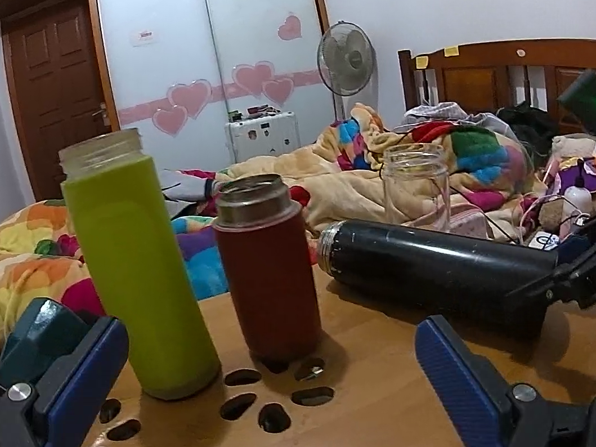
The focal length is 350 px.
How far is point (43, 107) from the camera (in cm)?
223.2
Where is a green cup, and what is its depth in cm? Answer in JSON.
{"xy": [138, 273], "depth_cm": 19.0}
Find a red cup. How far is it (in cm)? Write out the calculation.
Location: (267, 273)
Edge pixels: (228, 281), (311, 265)
Size in the image = √((311 − 228)² + (281 − 265)²) = 85 px
Actual size ≈ 5.7 cm
Distance = focal length × actual size / size in the image = 350 × 5.7 / 85 = 23.5 cm
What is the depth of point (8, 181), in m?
2.089
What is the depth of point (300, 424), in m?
0.181
